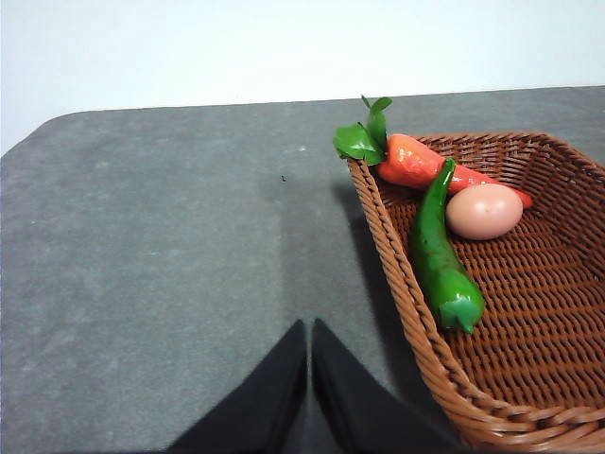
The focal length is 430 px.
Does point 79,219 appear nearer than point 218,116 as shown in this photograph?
Yes

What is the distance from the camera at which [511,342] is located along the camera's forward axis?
26.3 cm

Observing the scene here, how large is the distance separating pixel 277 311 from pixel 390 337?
81mm

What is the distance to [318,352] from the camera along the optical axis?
101 millimetres

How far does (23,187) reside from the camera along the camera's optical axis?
1.569 ft

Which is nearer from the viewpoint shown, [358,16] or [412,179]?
[412,179]

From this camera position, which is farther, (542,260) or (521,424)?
(542,260)

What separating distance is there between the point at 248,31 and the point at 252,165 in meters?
0.268

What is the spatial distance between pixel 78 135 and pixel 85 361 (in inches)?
17.51

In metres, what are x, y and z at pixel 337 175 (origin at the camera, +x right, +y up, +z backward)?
(0.031, 0.059, -0.489)

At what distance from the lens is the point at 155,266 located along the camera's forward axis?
0.353 meters

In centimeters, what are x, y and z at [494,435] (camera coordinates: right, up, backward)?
(6.7, -7.6, -15.7)

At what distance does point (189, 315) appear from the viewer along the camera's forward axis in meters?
0.305

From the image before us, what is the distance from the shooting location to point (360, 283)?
12.99 inches

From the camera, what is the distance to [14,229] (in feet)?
1.333

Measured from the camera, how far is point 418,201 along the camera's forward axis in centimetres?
40.9

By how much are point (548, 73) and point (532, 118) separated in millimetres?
184

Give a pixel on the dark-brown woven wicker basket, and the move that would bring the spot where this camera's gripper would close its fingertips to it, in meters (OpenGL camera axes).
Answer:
(397, 283), offset (0.046, 0.000, -0.104)
